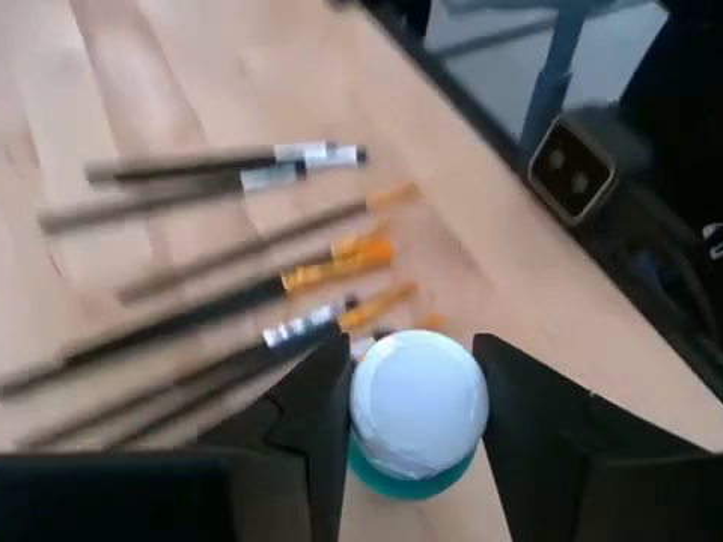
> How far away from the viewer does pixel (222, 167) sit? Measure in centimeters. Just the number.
28
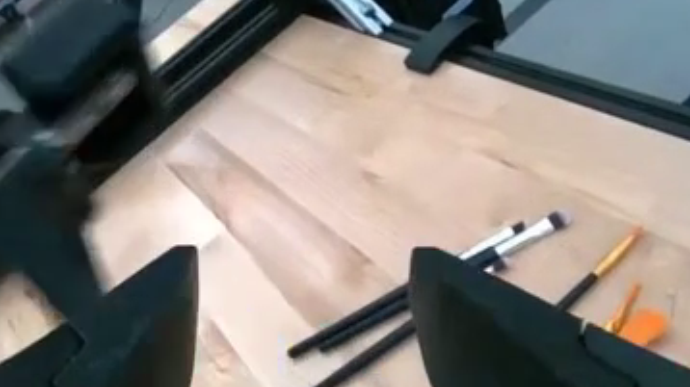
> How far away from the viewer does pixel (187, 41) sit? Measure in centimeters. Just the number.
60
